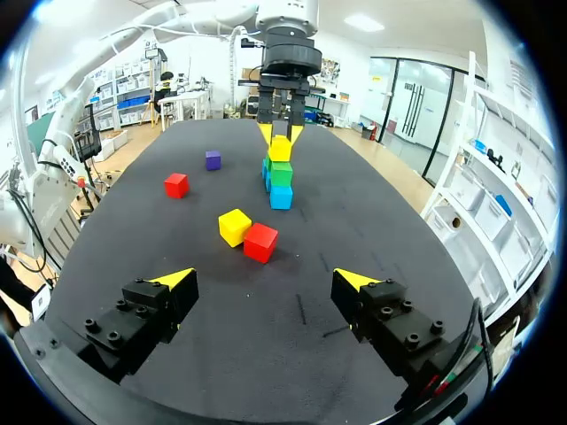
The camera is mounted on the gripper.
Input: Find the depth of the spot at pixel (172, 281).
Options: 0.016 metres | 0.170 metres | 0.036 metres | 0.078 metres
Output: 0.078 metres
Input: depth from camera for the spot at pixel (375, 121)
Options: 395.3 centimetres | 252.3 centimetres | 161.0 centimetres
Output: 395.3 centimetres
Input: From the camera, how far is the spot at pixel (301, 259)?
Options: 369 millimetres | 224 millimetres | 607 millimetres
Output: 224 millimetres
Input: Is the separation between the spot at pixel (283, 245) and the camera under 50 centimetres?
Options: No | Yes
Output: Yes
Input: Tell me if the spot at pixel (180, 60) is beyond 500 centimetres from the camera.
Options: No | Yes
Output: No
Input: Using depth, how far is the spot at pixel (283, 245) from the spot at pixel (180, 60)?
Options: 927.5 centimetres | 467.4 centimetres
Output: 467.4 centimetres
